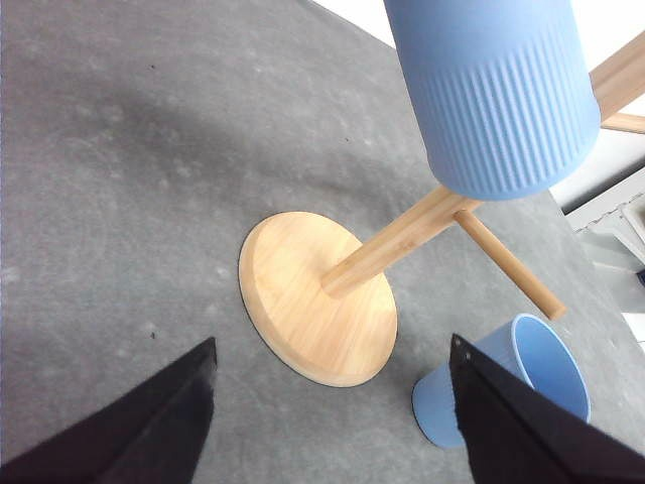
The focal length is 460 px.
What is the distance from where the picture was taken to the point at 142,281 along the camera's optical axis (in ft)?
0.943

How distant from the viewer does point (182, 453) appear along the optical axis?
10.0cm

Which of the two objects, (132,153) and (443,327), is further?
(443,327)

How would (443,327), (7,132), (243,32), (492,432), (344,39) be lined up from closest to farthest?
1. (492,432)
2. (7,132)
3. (443,327)
4. (243,32)
5. (344,39)

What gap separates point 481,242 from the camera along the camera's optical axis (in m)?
0.273

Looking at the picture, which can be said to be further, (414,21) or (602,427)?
(602,427)

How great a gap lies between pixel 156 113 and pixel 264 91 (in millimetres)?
146

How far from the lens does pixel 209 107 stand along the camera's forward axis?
0.416 metres

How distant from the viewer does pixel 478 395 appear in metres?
0.104

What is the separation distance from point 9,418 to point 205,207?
0.606ft

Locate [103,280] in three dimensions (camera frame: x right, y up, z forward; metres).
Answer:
(-0.138, -0.023, 0.273)

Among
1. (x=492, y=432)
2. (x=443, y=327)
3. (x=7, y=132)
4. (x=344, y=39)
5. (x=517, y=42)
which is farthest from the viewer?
(x=344, y=39)

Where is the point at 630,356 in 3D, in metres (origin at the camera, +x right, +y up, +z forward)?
(0.475, -0.186, 0.742)

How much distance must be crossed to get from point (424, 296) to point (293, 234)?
0.170 m

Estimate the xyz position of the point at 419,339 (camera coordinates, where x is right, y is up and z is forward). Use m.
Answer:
(0.079, -0.092, 0.429)

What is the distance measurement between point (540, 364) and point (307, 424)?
187 mm

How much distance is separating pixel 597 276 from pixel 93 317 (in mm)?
863

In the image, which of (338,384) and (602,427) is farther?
(602,427)

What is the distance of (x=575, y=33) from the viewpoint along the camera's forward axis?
0.601 ft

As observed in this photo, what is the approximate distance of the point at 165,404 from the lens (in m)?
0.091

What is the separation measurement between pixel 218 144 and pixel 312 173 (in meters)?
0.104

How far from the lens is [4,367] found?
0.219 m

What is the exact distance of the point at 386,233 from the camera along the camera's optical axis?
0.323 meters
